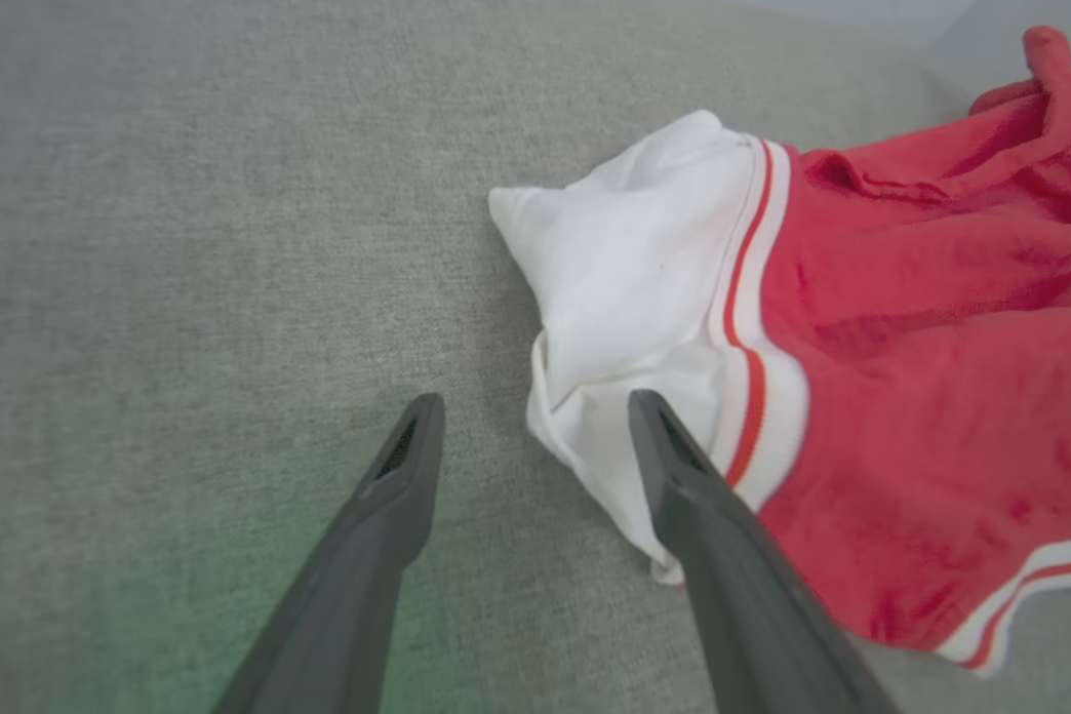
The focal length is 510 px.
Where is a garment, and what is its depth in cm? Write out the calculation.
Position in the image: (899, 307)
Edge pixels: (836, 150), (963, 664)
Size in pixels = sqrt((963 - 836)**2 + (664 - 150)**2) = 529 px
Actual size ~ 17.5 cm
Depth = focal length * actual size / size in pixels = 510 * 17.5 / 529 = 16.9 cm
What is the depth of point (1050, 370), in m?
0.160
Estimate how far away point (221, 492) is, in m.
0.105
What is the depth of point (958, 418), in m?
0.151
